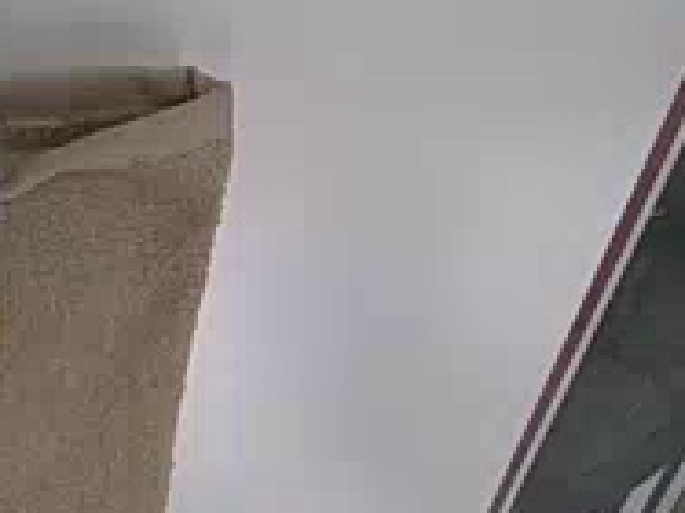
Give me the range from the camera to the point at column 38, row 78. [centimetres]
24.5 centimetres

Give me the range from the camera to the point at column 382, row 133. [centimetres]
37.0 centimetres

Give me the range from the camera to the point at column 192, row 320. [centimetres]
32.2 centimetres

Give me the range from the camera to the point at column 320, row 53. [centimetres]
32.0 centimetres

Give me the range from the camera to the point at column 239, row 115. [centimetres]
30.8 centimetres

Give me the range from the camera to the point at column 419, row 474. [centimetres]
56.8 centimetres

